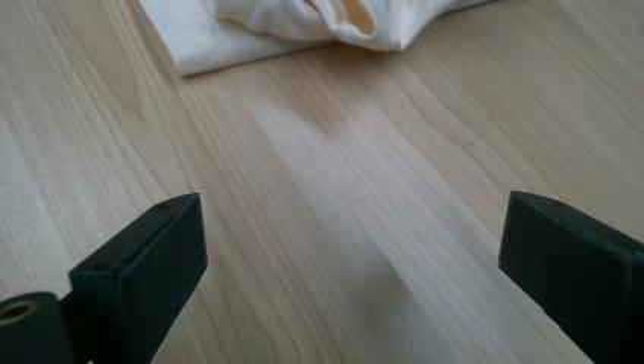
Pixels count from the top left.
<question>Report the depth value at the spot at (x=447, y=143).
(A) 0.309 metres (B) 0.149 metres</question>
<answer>B</answer>
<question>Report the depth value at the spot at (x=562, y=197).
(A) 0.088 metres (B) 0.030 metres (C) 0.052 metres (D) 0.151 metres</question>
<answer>D</answer>
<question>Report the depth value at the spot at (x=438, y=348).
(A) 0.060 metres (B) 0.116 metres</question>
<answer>B</answer>
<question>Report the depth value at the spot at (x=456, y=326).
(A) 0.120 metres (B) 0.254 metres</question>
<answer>A</answer>
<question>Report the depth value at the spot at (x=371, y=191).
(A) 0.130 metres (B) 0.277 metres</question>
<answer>A</answer>
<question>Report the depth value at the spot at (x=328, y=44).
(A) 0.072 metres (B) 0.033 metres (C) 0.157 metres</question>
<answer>C</answer>
